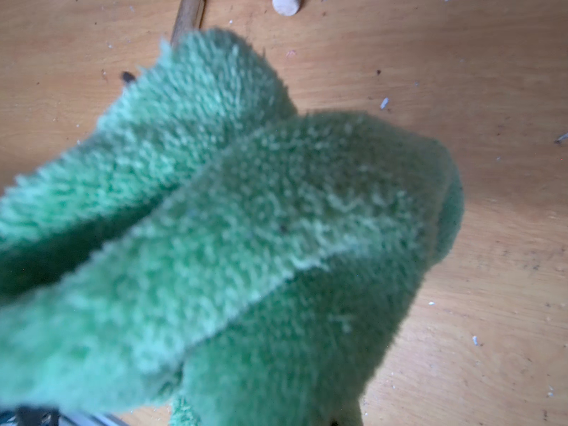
<question>Determine whether the surface at column 307, row 83 is positioned at a distance of less than 500 millimeters from the camera. Write 1 for yes and 0 for no.</question>
<answer>1</answer>
<question>Guess how far the surface at column 80, row 110 is from the lens. In mm, please.</question>
<answer>317</answer>
<question>Find the distance between the surface at column 119, row 31 and the camera. In mm, please.</question>
<answer>287</answer>
<question>Camera-to-surface at column 521, row 146 range, in mm?</question>
<answer>171</answer>
<question>Estimate depth: the surface at column 455, row 116. In mm, please.</question>
<answer>181</answer>
<question>please estimate depth for the surface at column 375, row 98
In mm, please.</question>
<answer>197</answer>
